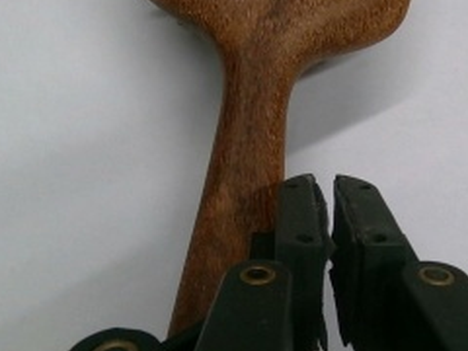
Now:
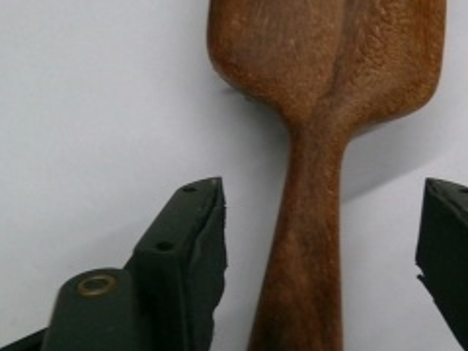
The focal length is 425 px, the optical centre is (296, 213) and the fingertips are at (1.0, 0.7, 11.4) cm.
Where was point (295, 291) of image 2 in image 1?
[226, 256]
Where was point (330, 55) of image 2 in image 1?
out of view
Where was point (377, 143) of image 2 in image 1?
[335, 80]
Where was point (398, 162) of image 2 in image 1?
[361, 103]
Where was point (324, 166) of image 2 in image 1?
[266, 105]
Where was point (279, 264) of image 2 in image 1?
[208, 223]
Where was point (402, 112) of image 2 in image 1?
[363, 41]
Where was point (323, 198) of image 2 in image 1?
[263, 145]
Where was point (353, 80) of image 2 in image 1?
out of view
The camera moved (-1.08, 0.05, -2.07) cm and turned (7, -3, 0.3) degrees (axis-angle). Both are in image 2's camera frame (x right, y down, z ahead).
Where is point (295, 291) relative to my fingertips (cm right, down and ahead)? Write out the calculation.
Same point in image 1: (226, 256)
Lens distortion: small
Without the rotation = (226, 256) rotated by (-7, 3, -0.3) degrees = (248, 309)
Disparity in x = 248 − 295 = -47 px
Pixels from centre = 248 − 296 = -48 px
Depth = (focal length × move right − pixels from centre × move ahead) ÷ disparity = (425 × (-1.08) − (-48) × (-2.07)) ÷ (-47) = (-459 − 99.36) ÷ (-47) = -558.36 ÷ (-47) = 11.9 cm
Right of the camera = (x − centre x) × depth ÷ focal length = (295 − 296) × 11.9 ÷ 425 = 0.0 cm
Down from the camera = (y − centre y) × depth ÷ focal length = (291 − 213) × 11.9 ÷ 425 = 2.2 cm
From the fingertips = (right, down, depth) − fingertips = (0.0, 2.2, 11.9) − (1.0, 0.7, 11.4) = (-1.0, 1.5, 0.5) cm
Would the fingertips close on that exact spot? maybe
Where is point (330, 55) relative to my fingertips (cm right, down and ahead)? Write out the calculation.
Same point in image 1: out of view, so can't triangulate
Depth ≈ 13.2 cm
Right of the camera = (x − centre x) × depth ÷ focal length = (330 − 296) × 13.2 ÷ 425 = 1.1 cm
Down from the camera = (y − centre y) × depth ÷ focal length = (55 − 213) × 13.2 ÷ 425 = -4.9 cm
From the fingertips = (right, down, depth) − fingertips = (1.1, -4.9, 13.2) − (1.0, 0.7, 11.4) = (0.1, -5.6, 1.8) cm
Would the fingertips close on that exact spot? no
